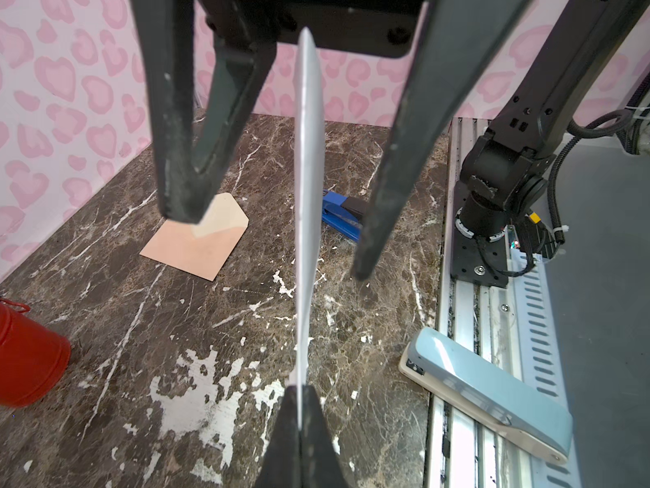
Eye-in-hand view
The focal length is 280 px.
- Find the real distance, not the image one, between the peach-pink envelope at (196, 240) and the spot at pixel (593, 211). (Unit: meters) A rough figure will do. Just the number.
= 0.65
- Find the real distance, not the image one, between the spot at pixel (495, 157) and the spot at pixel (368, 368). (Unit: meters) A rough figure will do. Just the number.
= 0.28
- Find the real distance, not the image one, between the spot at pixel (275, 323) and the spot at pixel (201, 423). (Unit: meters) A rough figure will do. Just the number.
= 0.14
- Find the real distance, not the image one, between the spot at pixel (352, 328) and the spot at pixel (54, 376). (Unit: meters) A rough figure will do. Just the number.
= 0.40
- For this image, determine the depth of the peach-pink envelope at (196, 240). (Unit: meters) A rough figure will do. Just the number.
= 0.47
